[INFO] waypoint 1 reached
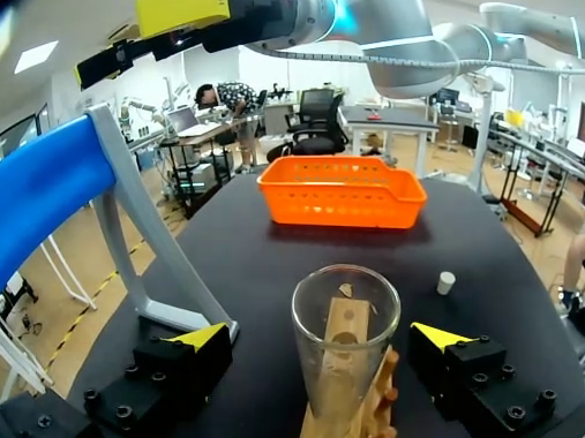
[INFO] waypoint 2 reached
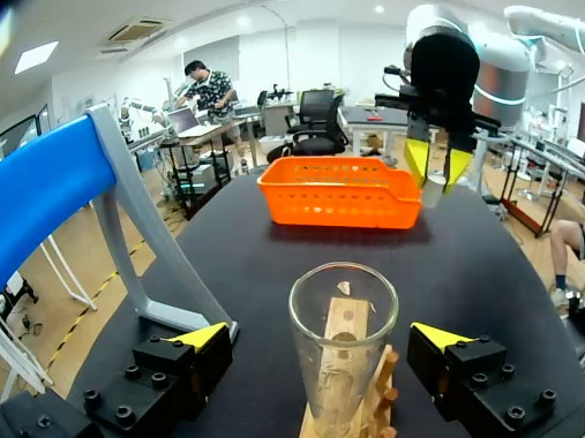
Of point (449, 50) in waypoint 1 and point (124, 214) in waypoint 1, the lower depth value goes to point (449, 50) in waypoint 1.
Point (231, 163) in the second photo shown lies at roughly 109 in from the camera.
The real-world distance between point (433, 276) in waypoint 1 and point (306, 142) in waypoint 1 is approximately 79 in.
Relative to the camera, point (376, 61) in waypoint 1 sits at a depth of 9 in.
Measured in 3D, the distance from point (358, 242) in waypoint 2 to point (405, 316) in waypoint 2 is 6 in.
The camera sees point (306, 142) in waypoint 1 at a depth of 85 in.
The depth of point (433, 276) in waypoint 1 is 12 in.
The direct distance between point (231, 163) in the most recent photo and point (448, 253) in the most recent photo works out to 106 in.
